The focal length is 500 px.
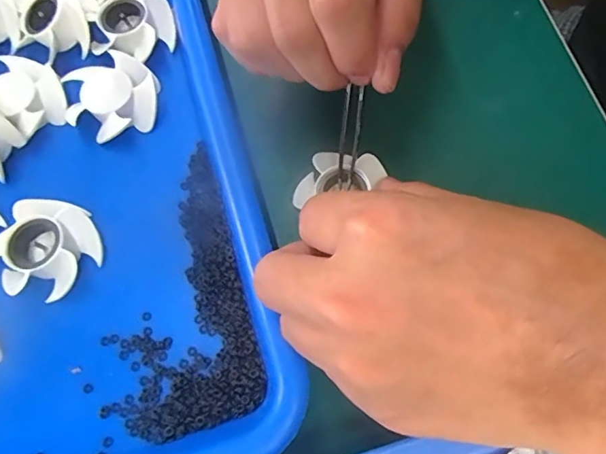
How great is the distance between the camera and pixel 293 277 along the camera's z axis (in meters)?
0.166

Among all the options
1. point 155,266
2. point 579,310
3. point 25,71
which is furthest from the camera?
point 25,71

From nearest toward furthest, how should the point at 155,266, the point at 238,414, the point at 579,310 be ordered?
the point at 579,310, the point at 238,414, the point at 155,266

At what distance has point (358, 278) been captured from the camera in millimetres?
144

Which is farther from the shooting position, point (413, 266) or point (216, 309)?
point (216, 309)

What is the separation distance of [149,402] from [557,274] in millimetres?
176

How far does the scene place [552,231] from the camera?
13.7 cm

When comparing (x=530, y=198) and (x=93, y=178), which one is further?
(x=93, y=178)

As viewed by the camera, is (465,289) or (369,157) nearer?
(465,289)

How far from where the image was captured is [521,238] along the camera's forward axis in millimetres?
135

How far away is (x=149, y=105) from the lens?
264 millimetres

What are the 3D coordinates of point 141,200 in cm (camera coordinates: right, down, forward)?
(-7.5, -1.3, 25.7)

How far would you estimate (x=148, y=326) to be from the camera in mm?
237

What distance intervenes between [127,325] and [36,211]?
2.52 inches

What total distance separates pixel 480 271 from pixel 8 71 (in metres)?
0.254

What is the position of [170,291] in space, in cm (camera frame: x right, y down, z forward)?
(-5.8, 2.9, 24.0)

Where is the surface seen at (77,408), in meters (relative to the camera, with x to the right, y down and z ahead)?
(-0.092, 0.076, 0.231)

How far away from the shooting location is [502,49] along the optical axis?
256 millimetres

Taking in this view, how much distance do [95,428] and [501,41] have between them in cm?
26.7

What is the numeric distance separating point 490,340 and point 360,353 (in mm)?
38

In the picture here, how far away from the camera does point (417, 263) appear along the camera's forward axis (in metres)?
0.136

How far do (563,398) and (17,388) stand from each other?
22.1 centimetres

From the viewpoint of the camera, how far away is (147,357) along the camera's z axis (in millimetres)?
232
